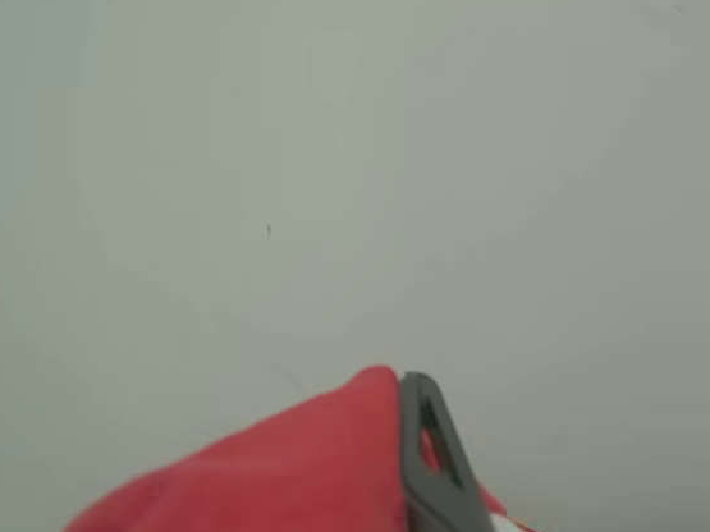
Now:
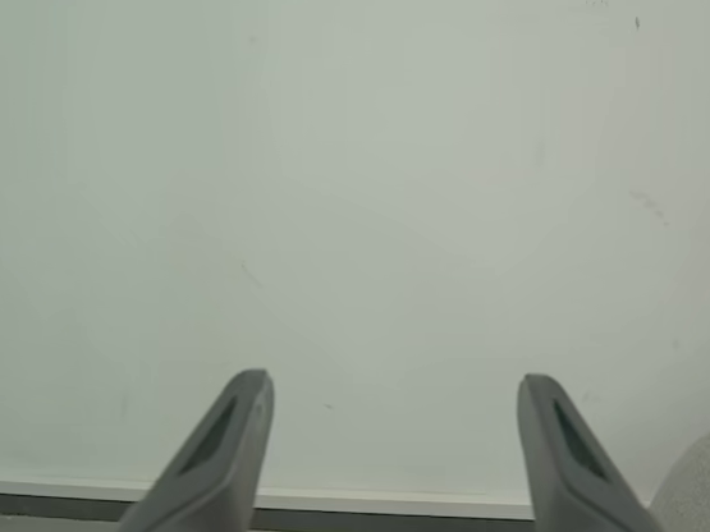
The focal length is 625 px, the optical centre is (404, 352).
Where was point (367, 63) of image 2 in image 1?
[8, 247]
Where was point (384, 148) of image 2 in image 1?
[26, 328]
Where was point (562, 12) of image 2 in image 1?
[202, 223]
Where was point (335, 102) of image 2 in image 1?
out of view
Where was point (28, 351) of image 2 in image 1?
out of view
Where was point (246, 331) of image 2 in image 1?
out of view
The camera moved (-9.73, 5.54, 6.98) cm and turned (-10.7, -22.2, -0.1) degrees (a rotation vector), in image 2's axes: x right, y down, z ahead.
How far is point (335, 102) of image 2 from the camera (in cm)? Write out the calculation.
Same point in image 1: out of view, so can't triangulate
Depth by eye: about 61.3 cm
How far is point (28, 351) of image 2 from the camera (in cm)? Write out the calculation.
Same point in image 1: out of view, so can't triangulate
Depth by eye: about 80.4 cm
